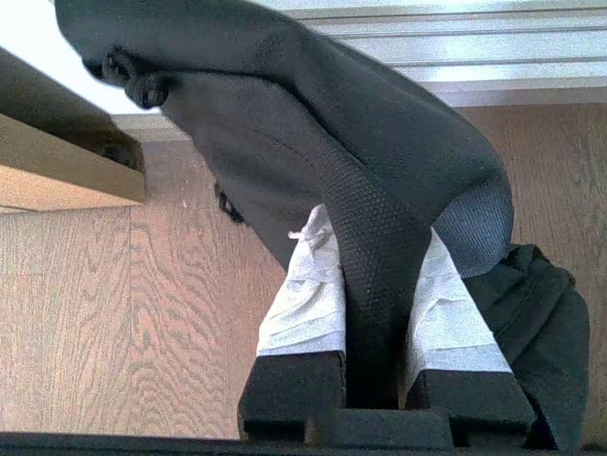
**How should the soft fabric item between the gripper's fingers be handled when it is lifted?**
It should be gripped firmly by a gathered fold and lifted slowly so that the loose material does not slip or snag.

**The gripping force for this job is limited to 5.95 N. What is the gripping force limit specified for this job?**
The gripping force limit specified for this job is 5.95 N.

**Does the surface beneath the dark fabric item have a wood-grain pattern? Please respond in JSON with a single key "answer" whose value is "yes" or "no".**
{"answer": "yes"}

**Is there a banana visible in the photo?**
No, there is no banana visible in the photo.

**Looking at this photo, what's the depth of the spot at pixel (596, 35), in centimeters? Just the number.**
49.5

